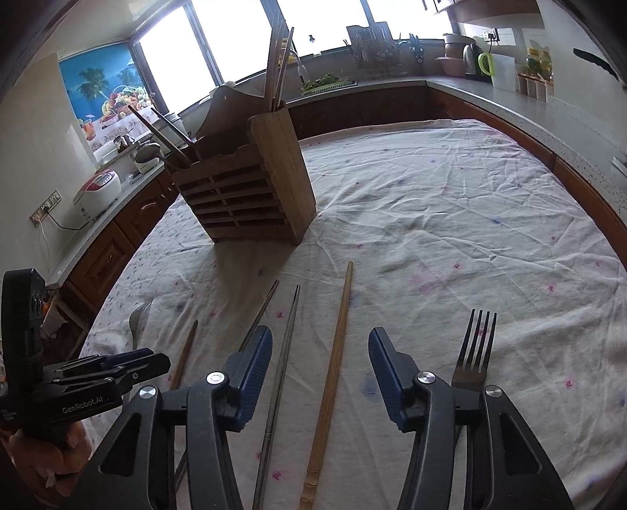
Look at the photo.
Which is closer to where the photo was taken from, the dark fork at 469,377 or the wooden chopstick at 333,369?

dark fork

What's the distance to the flowered tablecloth at 451,220 from the camera position (mm)?

216

The point at 122,363 is it farther from camera than the point at 399,464? Return a boolean.

True

The point at 288,283 and the metal chopstick at 284,353: which is further from the camera?

point at 288,283

For the log: distance between the wooden chopstick at 333,369 and the dark fork at 469,377 (mm)?

91

What's the depth to the point at 323,67 (mm)?

1206

